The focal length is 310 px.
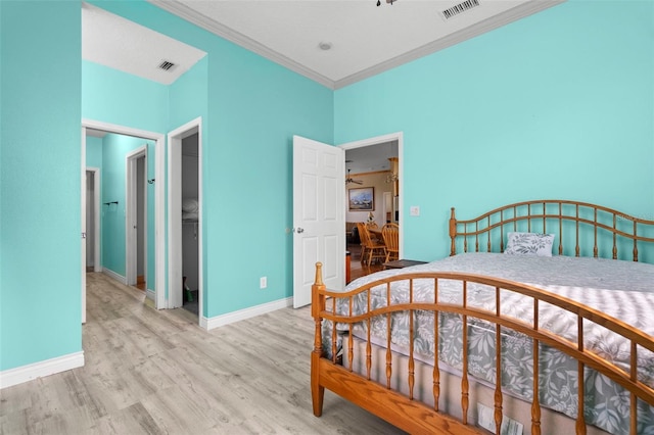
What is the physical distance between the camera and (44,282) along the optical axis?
2121mm

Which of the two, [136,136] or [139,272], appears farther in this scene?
[139,272]

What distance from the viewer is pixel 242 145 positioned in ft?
10.6

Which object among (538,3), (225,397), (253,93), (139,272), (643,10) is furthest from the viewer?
(139,272)

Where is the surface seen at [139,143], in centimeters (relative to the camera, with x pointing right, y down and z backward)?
(-262, -103, -431)

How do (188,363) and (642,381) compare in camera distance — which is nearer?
(642,381)

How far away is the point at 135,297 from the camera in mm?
4039

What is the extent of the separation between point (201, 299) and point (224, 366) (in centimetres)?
99

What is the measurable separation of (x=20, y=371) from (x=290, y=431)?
1.87m

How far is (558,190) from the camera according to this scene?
2.60 metres

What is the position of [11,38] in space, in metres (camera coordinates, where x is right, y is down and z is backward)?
(-2.04, -1.16, -2.00)

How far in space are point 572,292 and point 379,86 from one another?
3.23m

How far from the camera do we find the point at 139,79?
3441mm

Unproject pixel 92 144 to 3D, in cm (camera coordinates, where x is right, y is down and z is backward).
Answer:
(-413, -129, -545)

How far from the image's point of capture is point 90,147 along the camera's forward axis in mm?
5426

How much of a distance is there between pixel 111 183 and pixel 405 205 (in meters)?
4.85

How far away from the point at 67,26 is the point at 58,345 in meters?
2.26

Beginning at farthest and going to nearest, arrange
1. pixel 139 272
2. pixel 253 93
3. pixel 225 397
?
pixel 139 272
pixel 253 93
pixel 225 397

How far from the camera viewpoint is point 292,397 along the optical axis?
72.5 inches

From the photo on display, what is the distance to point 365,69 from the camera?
12.6 ft

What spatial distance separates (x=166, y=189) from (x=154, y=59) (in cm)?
136

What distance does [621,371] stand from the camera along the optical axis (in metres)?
0.79

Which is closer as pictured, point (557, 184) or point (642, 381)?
point (642, 381)
